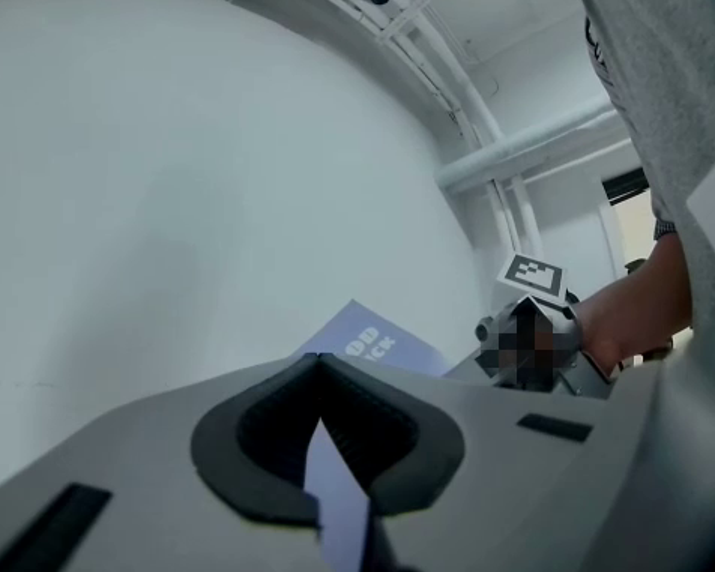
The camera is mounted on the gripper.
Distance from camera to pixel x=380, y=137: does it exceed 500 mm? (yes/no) Yes
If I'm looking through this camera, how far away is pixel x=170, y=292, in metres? The camera is 0.364 m from pixel x=170, y=292.
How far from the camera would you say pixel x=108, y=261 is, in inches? About 10.7 in from the camera.
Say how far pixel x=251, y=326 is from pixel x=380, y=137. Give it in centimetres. Straight line: 115.6 cm.
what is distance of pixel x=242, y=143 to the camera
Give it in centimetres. 51.6 cm or so.
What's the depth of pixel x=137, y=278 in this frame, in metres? The camera is 0.315 m from pixel x=137, y=278.
